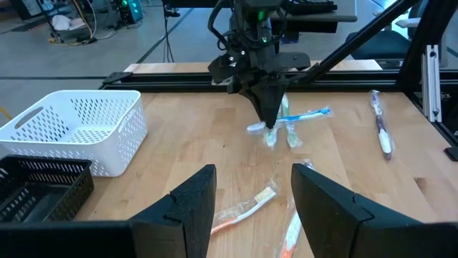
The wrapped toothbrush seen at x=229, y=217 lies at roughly 12 inches from the camera.
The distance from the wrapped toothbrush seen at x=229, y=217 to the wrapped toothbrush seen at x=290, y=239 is 3 inches.
